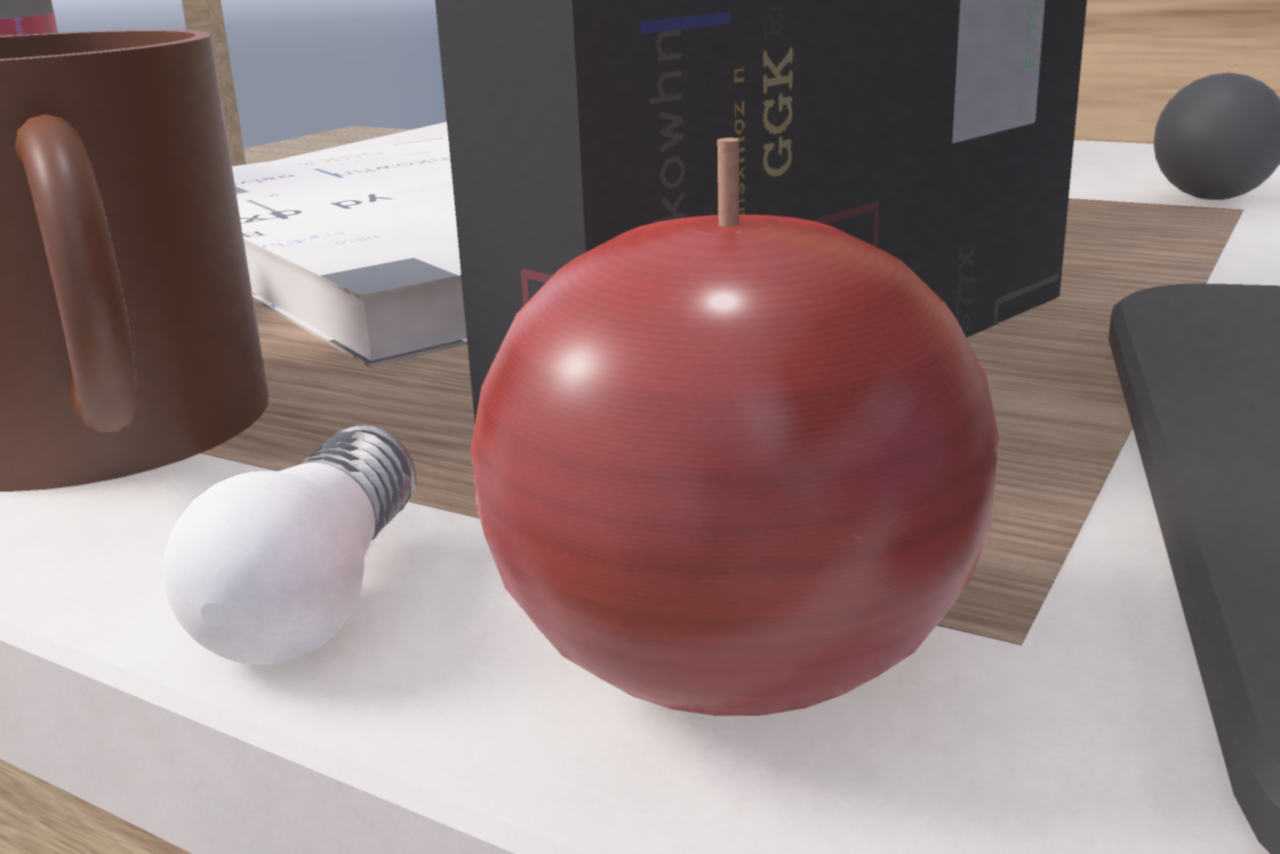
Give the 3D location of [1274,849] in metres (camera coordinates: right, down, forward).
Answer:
(0.067, 0.045, 0.131)

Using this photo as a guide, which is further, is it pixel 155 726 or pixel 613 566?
pixel 155 726

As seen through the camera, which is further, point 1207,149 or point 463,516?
point 1207,149

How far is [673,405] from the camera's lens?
0.131 metres

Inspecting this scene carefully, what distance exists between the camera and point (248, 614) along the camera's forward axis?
16.4 cm

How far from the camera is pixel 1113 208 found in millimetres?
428

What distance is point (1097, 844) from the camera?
0.137m

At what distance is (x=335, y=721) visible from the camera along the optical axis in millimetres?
165

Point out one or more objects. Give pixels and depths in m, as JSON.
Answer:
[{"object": "bulb", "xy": [285, 548], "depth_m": 0.165}]

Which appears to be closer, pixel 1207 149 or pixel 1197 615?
pixel 1197 615

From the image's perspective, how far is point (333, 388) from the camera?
11.26 inches

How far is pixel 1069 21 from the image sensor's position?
299 millimetres

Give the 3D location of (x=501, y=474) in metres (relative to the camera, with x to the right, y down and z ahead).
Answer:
(-0.016, 0.006, 0.144)

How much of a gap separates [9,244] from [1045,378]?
21.1cm

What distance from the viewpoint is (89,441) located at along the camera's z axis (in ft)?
0.779

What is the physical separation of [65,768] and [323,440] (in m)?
0.084

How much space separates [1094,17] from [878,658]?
2.294ft

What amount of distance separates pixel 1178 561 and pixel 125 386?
169 millimetres
